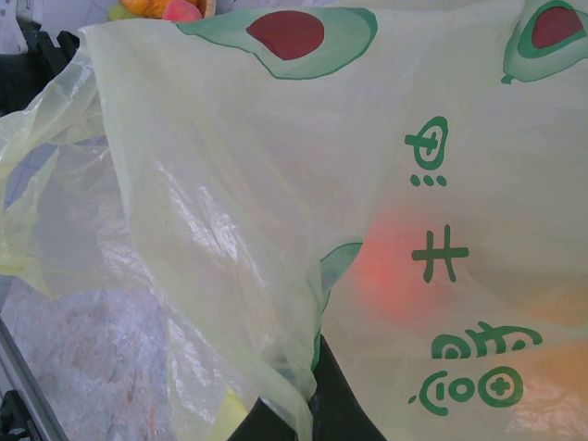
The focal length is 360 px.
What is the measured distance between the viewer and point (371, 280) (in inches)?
9.18

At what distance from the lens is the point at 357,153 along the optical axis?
0.778 feet

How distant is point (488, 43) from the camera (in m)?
0.228

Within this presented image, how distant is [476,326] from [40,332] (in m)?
0.561

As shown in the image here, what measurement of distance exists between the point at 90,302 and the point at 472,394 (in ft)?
1.419

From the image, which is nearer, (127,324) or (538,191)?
(538,191)

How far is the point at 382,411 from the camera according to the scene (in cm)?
21.4

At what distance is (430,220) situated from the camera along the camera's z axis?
0.228 m

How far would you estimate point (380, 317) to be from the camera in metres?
0.227

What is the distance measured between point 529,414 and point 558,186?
0.124 metres

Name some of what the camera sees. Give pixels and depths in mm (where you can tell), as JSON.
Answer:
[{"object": "plastic bag", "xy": [230, 183]}, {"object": "reddish glow", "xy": [392, 267], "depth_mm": 231}]

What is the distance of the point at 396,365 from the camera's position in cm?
21.8

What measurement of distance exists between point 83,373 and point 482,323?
432 mm

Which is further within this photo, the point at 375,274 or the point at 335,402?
the point at 375,274

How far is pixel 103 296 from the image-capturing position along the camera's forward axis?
43.5 centimetres

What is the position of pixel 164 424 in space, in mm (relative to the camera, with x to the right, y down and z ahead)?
(-118, 185, 327)

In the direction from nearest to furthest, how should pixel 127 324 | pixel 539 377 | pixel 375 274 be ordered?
pixel 539 377 < pixel 375 274 < pixel 127 324

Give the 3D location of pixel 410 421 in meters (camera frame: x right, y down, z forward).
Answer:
(0.068, 0.117, 0.208)
